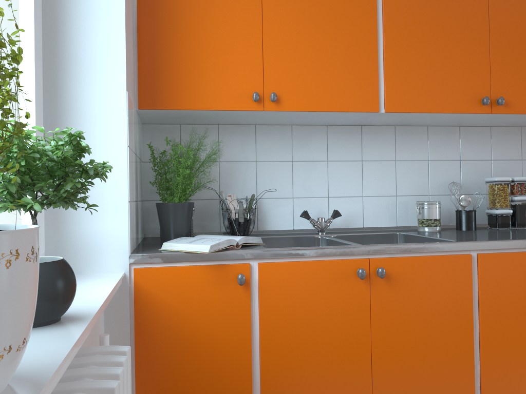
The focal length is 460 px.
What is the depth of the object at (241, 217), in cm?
218.2
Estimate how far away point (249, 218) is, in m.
2.139
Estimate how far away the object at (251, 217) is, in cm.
217.0
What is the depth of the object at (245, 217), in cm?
217.1
